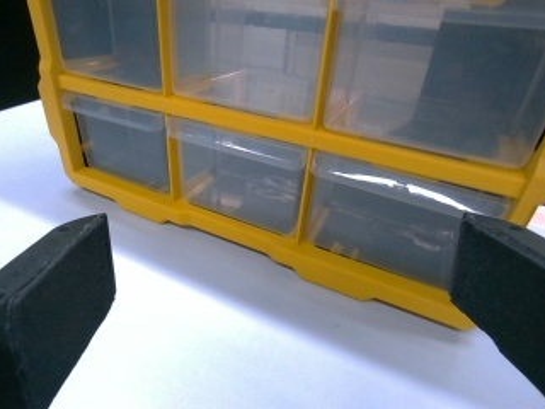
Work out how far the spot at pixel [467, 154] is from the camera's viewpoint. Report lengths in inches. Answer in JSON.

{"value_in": 8.4}

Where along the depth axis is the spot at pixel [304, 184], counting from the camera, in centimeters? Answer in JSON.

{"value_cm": 26.5}

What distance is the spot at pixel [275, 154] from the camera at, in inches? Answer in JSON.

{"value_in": 10.1}

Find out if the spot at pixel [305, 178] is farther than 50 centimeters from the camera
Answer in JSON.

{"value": false}

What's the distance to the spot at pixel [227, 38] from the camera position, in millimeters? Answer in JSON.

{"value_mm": 245}

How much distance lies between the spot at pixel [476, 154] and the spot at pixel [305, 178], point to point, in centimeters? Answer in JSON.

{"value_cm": 10.3}

